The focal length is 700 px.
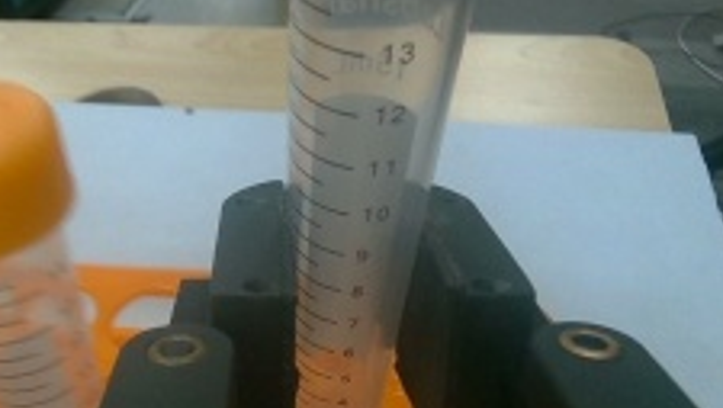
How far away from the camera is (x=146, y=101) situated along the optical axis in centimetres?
33.1

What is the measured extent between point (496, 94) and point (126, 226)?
0.176 metres

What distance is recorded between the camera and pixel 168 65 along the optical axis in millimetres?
355

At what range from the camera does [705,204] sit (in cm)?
24.8

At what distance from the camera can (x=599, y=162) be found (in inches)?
10.39

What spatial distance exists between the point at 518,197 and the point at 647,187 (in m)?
0.044

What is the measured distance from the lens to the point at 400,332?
0.303 ft

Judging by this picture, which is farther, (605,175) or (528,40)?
(528,40)

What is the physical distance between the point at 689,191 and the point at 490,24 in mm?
1482

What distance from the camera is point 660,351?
0.676 feet

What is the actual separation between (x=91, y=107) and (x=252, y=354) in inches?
9.93

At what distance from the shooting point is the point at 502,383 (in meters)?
0.080

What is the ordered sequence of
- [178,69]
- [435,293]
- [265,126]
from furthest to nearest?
1. [178,69]
2. [265,126]
3. [435,293]

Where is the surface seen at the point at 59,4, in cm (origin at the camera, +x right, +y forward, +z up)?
(-75.7, 171.2, 49.9)

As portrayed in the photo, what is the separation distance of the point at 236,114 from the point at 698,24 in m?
1.619

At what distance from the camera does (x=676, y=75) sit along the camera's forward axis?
4.923 feet

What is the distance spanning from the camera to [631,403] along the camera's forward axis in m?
0.066

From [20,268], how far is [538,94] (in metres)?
0.285

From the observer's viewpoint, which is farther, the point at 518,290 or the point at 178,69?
the point at 178,69

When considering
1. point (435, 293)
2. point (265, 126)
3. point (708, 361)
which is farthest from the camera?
point (265, 126)

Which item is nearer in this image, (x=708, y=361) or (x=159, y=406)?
(x=159, y=406)

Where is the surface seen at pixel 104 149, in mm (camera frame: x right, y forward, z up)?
(-104, 274, 22)

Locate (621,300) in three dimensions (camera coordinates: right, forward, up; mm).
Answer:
(78, 218, -30)
